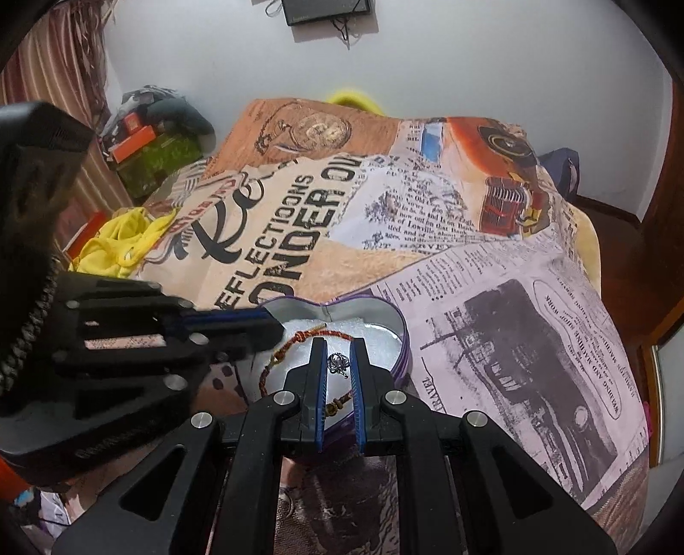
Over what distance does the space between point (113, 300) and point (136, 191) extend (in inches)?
70.52

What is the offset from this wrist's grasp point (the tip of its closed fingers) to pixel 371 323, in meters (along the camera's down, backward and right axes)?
(-0.012, -0.023, 0.021)

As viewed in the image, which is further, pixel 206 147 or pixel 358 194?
pixel 206 147

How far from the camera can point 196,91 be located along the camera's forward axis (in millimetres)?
1156

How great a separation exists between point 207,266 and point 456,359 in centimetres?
24.0

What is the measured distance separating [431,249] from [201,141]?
5.929 ft

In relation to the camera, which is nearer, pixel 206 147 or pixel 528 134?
pixel 528 134

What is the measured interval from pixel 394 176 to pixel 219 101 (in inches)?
60.58

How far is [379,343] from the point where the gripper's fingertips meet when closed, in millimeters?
28

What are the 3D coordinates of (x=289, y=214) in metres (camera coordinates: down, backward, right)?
(-0.075, -0.281, -0.048)

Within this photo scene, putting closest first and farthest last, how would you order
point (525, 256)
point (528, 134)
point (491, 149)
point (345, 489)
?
point (345, 489)
point (525, 256)
point (491, 149)
point (528, 134)

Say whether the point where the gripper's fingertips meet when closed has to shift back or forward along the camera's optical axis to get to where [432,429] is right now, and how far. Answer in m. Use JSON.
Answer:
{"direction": "back", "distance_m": 0.066}

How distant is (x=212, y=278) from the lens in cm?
24.1

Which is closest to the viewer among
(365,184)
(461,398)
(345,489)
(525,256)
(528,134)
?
(345,489)

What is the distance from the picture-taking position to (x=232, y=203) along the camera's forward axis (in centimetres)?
31.2

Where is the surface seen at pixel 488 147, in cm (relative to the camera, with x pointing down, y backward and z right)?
(-29.2, -44.4, 33.6)

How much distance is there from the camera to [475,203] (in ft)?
0.896

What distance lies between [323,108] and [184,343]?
67.0 cm

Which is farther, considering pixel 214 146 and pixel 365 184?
pixel 214 146

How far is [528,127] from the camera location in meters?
0.885

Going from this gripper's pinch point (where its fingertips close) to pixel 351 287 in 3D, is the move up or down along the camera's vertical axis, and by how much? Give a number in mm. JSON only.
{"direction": "up", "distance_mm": 33}

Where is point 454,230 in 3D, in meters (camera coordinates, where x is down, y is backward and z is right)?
(-0.054, -0.251, 0.126)

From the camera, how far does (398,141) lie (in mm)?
525

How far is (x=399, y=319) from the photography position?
141 mm

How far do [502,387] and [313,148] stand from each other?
499 mm

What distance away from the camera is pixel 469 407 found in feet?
0.401

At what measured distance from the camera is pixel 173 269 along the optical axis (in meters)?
0.244
